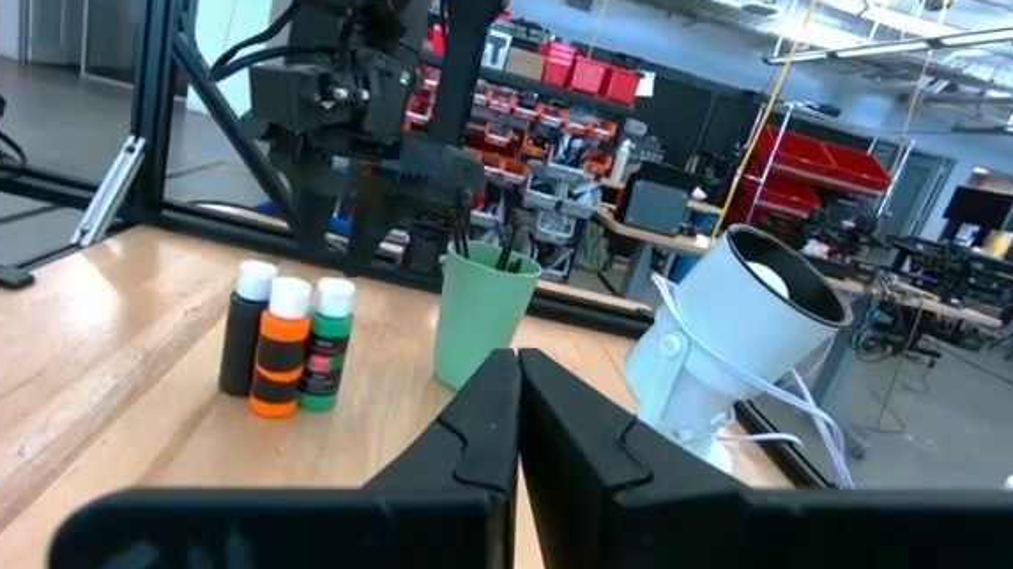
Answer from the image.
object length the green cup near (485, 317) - 0.135 m
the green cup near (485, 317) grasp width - 0.067 m
